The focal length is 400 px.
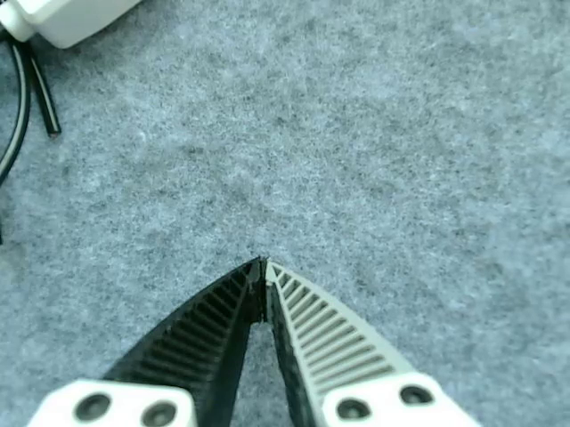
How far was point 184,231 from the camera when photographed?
0.432ft

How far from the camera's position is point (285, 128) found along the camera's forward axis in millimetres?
132

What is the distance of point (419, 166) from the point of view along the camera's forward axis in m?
0.13

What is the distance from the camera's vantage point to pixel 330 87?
0.13 m

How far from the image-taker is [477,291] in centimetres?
12.7

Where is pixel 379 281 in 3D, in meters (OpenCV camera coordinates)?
(0.030, 0.022, 0.128)

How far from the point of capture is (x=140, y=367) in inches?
3.20

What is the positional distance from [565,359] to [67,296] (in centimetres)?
16.0

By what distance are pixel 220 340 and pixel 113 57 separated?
0.10 meters

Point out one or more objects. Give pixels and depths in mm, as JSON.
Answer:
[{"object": "socket", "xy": [62, 18], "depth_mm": 117}]

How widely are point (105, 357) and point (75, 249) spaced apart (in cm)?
3.6

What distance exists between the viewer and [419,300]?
0.13m

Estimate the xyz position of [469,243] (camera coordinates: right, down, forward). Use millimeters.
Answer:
(59, 9, 128)

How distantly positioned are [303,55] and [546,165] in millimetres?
85

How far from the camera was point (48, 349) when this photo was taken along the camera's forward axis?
0.13 metres
